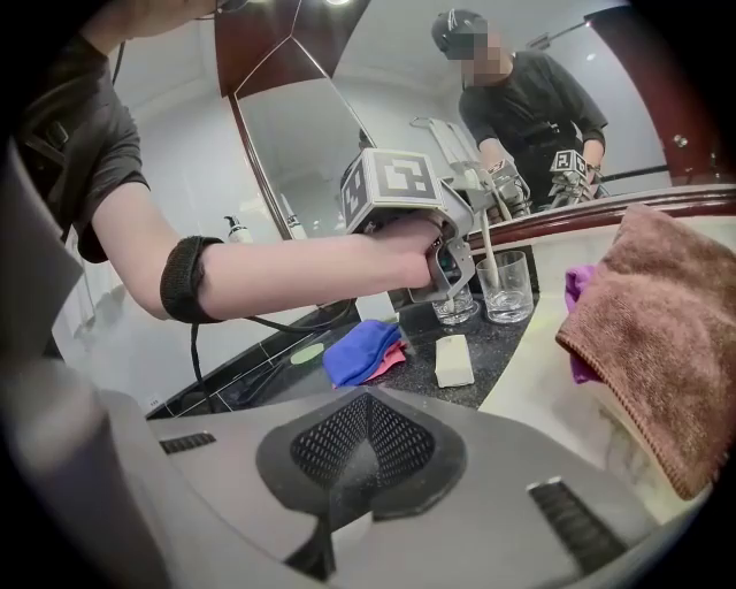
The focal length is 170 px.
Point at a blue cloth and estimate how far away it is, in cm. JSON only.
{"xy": [353, 359], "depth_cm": 30.0}
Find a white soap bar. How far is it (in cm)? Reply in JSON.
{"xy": [453, 368], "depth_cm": 17.5}
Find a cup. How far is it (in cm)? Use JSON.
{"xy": [510, 304], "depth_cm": 21.8}
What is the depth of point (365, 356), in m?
0.294
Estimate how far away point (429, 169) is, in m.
0.135
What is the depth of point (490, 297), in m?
0.237
